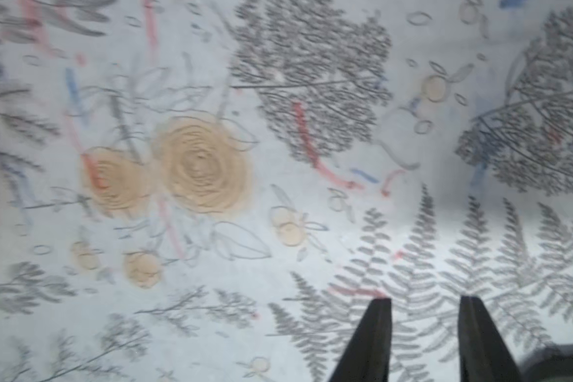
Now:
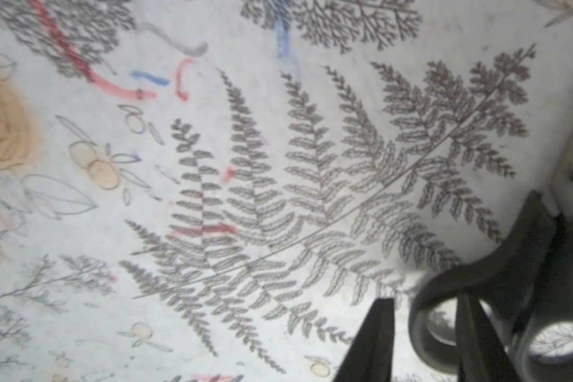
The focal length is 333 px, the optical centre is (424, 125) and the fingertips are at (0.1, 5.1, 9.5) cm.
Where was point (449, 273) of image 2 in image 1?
[549, 361]
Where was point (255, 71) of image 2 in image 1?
[450, 189]
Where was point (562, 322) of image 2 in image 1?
out of view
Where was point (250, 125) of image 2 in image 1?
[430, 224]
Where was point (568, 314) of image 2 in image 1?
out of view
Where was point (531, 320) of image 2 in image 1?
out of view
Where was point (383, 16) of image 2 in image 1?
[556, 176]
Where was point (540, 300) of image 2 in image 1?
out of view
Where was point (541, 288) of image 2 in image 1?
out of view
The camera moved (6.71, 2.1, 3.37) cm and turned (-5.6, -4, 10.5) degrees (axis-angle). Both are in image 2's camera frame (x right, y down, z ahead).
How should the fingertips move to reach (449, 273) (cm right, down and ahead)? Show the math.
Match in image 1: (549, 361)
Lens distortion: small
Corrected for the turn = (549, 361) rotated by (5.6, 4, -10.5) degrees = (605, 295)
Shift in x = 605 - 449 = 156 px
Pixels from centre = 605 - 424 = 181 px
Depth = (focal length × move right - pixels from centre × move ahead) / shift = (333 × 6.71 - 181 × 3.37) / 156 = (2234.43 - 609.97) / 156 = 1624.46 / 156 = 10.4 cm
Right of the camera ≈ 0.8 cm
Down from the camera ≈ 4.3 cm
From the fingertips = (right, down, depth) - fingertips = (0.8, 4.3, 10.4) - (0.1, 5.1, 9.5) = (0.7, -0.8, 0.9) cm
Between the fingers? maybe
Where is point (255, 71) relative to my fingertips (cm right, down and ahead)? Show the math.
Match in image 1: (450, 189)
Lens distortion: small
Corrected for the turn = (450, 189) rotated by (5.6, 4, -10.5) degrees = (481, 148)
Shift in x = 481 - 255 = 226 px
Pixels from centre = 481 - 424 = 57 px
Depth = (focal length × move right - pixels from centre × move ahead) / shift = (333 × 6.71 - 57 × 3.37) / 226 = (2234.43 - 192.09) / 226 = 2042.34 / 226 = 9.0 cm
Right of the camera = (x - centre x) × depth / focal length = (255 - 424) × 9.0 / 333 = -4.6 cm
Down from the camera = (y - centre y) × depth / focal length = (71 - 125) × 9.0 / 333 = -1.5 cm
From the fingertips = (right, down, depth) - fingertips = (-4.6, -1.5, 9.0) - (0.1, 5.1, 9.5) = (-4.7, -6.6, -0.5) cm
Between the fingers? no
